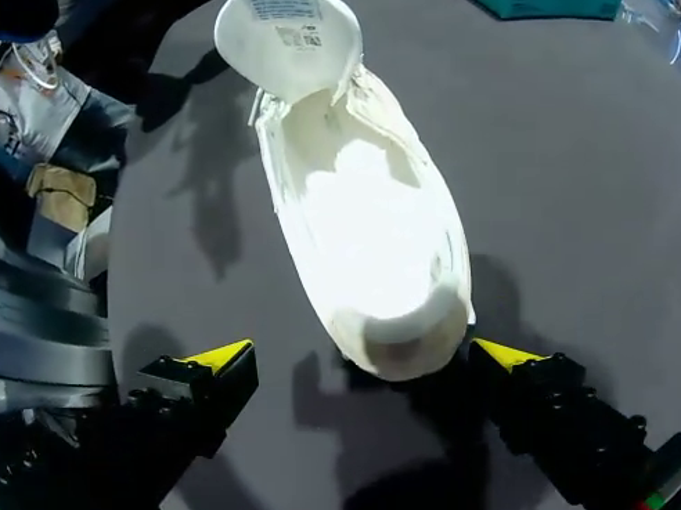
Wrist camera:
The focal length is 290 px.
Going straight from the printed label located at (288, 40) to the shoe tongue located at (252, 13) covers twenty-four millimetres.
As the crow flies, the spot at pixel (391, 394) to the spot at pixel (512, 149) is two hundred twenty-one millimetres.
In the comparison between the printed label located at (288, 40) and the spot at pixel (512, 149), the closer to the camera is the printed label located at (288, 40).
